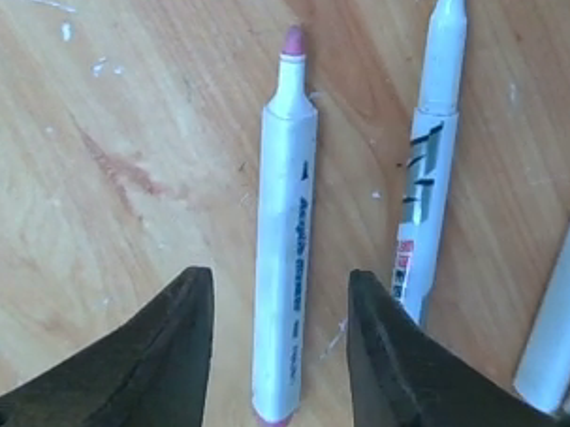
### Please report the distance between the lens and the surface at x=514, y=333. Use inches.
7.7 inches from the camera.

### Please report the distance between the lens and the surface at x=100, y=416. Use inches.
3.1 inches from the camera.

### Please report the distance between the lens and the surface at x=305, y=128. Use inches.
6.6 inches from the camera.

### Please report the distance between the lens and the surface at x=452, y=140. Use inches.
6.5 inches from the camera.

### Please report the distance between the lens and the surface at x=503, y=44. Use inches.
6.4 inches from the camera.

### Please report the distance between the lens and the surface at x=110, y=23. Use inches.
6.6 inches from the camera.

